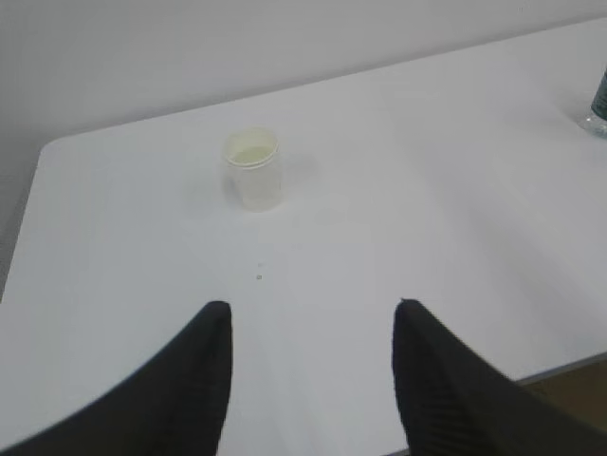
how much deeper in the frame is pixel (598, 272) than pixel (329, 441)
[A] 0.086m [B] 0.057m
[A] 0.086m
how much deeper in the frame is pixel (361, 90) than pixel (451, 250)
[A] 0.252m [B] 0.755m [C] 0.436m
[A] 0.252m
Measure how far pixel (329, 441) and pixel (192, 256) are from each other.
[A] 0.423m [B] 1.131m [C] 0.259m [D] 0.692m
[C] 0.259m
